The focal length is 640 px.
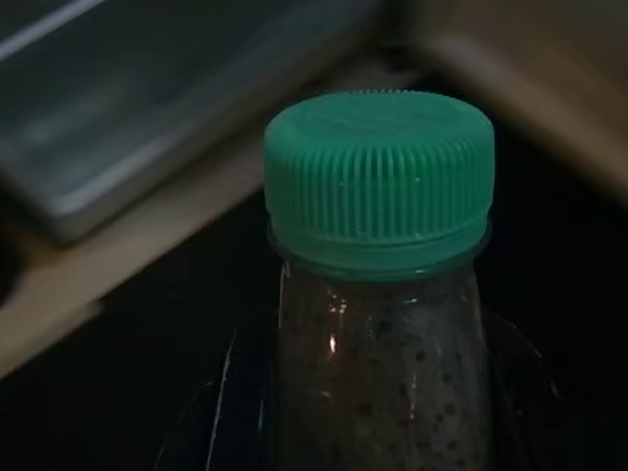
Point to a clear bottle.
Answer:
[383,391]

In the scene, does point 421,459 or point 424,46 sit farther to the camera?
point 424,46

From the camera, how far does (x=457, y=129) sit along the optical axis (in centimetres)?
7.3

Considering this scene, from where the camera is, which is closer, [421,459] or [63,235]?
[421,459]

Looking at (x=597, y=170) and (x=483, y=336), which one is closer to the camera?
(x=483, y=336)

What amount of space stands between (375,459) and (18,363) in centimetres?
69.7

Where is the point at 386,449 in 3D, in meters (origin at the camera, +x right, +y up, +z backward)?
(0.009, -0.026, -0.081)

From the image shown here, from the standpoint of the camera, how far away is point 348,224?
0.07 metres

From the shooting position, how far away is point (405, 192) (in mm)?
69

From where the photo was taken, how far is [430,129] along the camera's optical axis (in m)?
0.07

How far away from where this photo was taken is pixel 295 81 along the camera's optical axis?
0.79 metres

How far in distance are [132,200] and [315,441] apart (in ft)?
2.26

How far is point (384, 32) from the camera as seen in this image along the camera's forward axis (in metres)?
0.81

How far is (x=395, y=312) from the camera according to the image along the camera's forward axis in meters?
0.07

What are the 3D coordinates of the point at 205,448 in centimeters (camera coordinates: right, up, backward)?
(-1.3, -2.5, -7.8)

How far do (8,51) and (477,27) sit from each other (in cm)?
47.6

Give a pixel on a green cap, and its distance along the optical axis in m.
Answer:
[380,183], 0.069 m

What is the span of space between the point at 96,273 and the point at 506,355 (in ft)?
2.27

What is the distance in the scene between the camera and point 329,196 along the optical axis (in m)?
0.07
